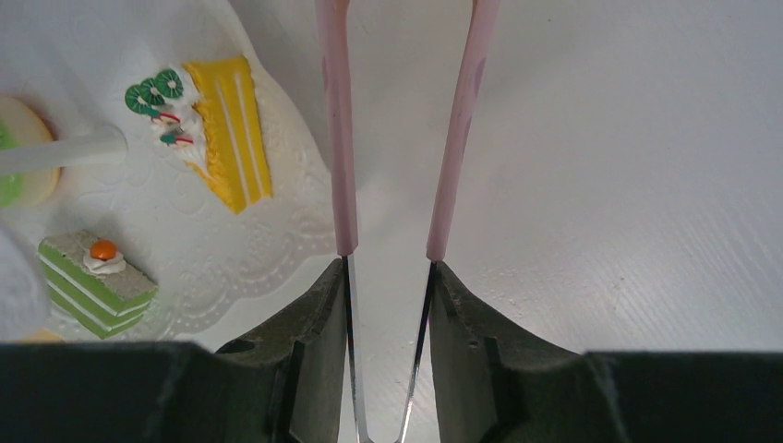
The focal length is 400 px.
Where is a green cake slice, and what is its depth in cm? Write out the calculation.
Location: (102, 290)
Edges: (43, 241), (140, 318)
Size in the image = √((140 − 43)² + (318 − 241)²) = 124 px
True size ≈ 7.3 cm
Distance from the camera = focal length × true size / size in the image = 400 × 7.3 / 124 = 23.5 cm
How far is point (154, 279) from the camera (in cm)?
26.0
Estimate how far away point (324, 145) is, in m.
0.208
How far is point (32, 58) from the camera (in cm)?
23.2
